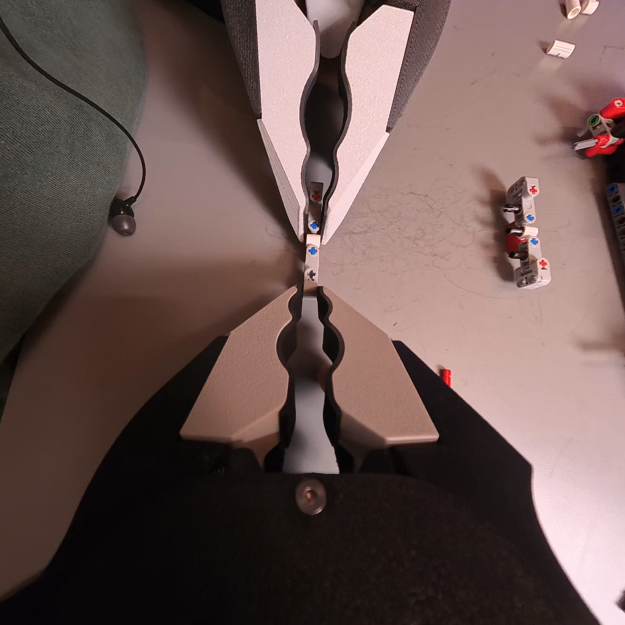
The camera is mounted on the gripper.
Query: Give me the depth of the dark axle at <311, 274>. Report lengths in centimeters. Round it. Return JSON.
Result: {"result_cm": 15}
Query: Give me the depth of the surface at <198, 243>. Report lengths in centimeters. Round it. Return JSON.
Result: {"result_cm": 17}
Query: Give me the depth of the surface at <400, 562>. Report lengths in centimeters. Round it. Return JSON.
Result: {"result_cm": 4}
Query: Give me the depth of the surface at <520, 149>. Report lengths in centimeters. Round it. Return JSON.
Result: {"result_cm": 19}
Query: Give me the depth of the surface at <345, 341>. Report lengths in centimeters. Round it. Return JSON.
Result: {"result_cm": 9}
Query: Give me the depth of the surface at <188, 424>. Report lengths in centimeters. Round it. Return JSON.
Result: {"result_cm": 7}
